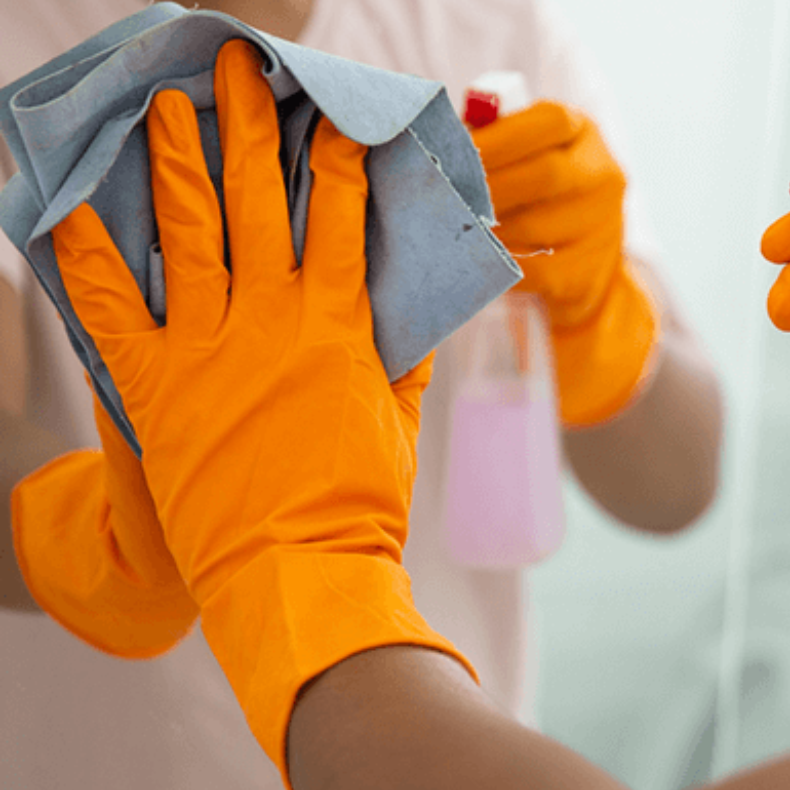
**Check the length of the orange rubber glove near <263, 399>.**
about 270 millimetres

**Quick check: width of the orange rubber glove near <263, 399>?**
about 110 millimetres

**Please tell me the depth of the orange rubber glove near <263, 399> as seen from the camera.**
about 513 millimetres

